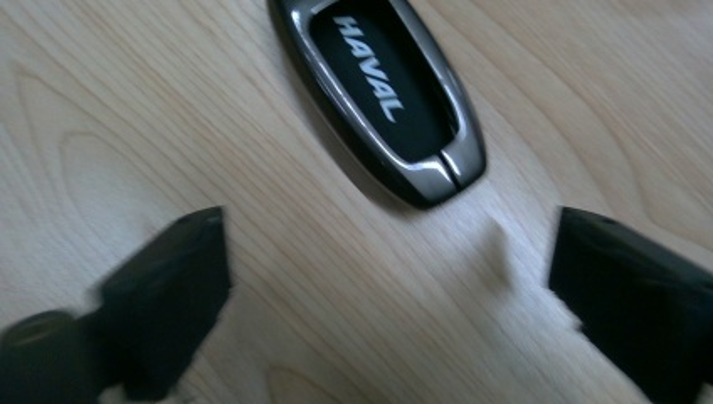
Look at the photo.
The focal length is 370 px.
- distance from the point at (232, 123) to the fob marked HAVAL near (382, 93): 5.0 centimetres.
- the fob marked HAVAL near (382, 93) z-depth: 10.9 centimetres.
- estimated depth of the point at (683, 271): 5.8 centimetres.
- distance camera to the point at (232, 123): 11.9 centimetres.
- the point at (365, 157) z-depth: 10.5 centimetres.
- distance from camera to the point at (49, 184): 11.6 centimetres.
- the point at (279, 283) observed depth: 11.2 centimetres.
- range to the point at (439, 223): 11.5 centimetres.
